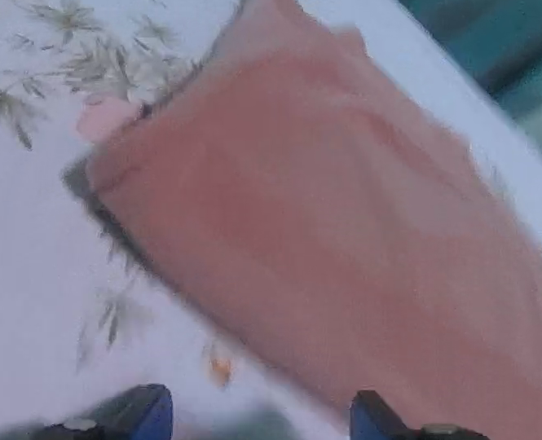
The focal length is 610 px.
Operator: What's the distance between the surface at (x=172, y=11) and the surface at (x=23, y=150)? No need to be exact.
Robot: 13 centimetres
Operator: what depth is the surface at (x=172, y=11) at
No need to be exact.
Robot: 26 centimetres
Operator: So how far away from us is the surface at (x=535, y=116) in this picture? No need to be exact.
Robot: 144 centimetres
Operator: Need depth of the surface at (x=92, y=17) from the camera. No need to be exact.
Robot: 21 centimetres
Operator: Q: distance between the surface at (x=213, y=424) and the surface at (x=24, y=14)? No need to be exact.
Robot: 15 centimetres
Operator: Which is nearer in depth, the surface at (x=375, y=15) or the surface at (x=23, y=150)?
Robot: The surface at (x=23, y=150)
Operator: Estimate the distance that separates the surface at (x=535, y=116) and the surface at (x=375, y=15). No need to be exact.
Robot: 113 centimetres
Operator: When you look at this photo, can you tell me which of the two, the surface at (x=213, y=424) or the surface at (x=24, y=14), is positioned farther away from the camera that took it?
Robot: The surface at (x=24, y=14)
